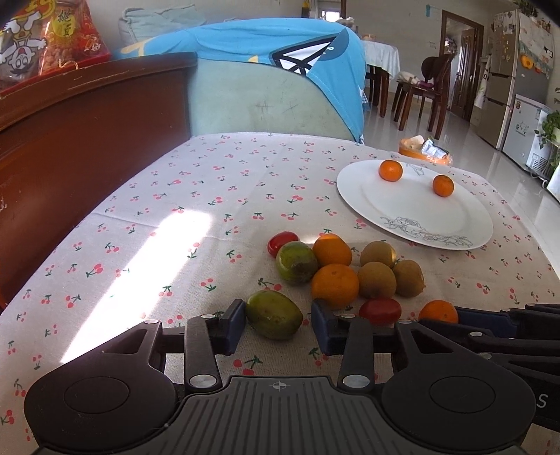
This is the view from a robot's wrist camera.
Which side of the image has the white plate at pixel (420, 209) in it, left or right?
right
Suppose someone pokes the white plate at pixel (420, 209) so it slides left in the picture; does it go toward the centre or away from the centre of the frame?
toward the centre
